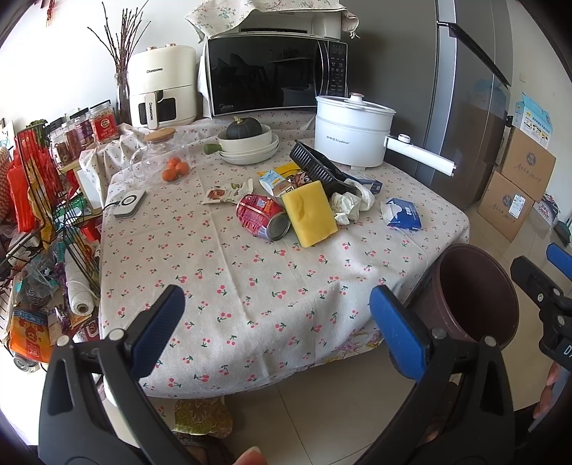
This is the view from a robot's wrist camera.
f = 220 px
[request] From the camera's point of view, which is nearer: pixel column 153, row 264 or pixel column 445, row 284?
[reply] Pixel column 153, row 264, by the look of it.
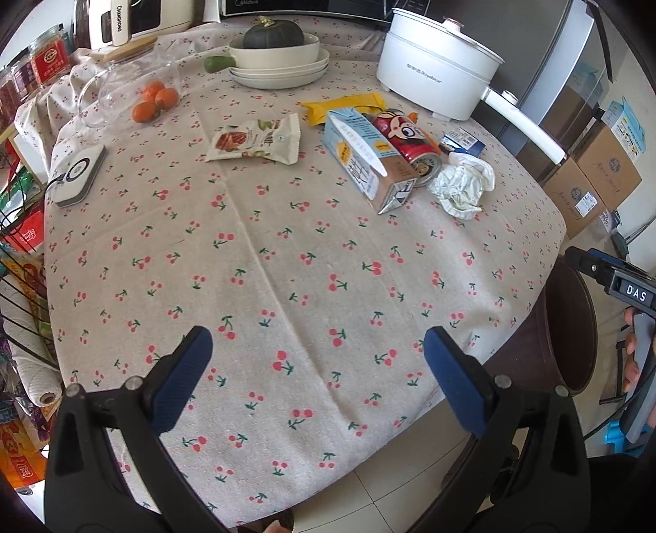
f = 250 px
[request] From the camera's point of view, which is nearer: pixel column 214, row 237 or pixel column 224, row 152?
[reply] Pixel column 214, row 237, by the look of it.
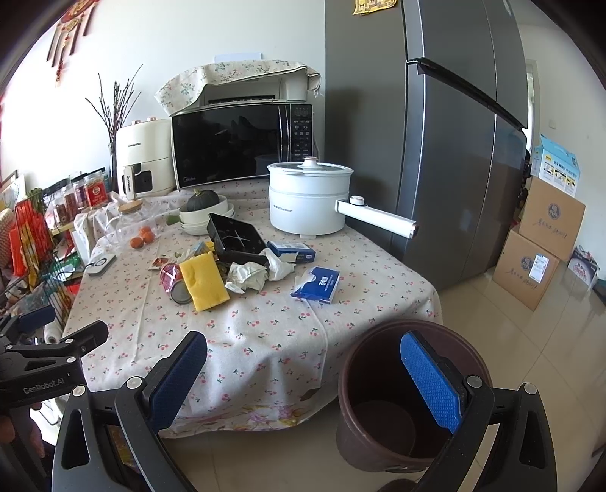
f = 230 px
[request] From the camera's point of view, which is nearer: pixel column 390, row 444 or pixel column 223, row 203?
[reply] Pixel column 390, row 444, by the look of it.
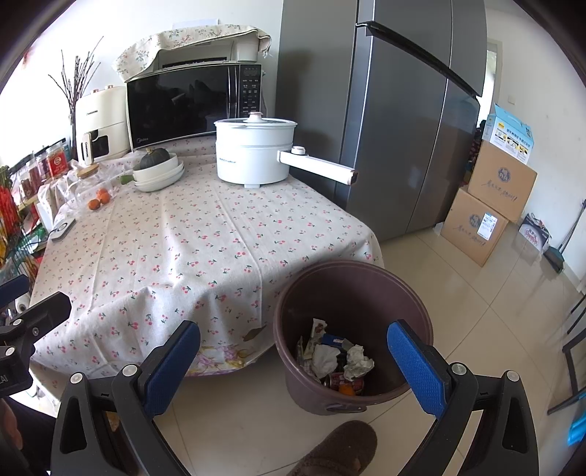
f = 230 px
[request] From the camera's point of view, which is nearer: pixel column 470, row 287 or pixel column 382, row 390?
[reply] Pixel column 382, row 390, by the look of it.
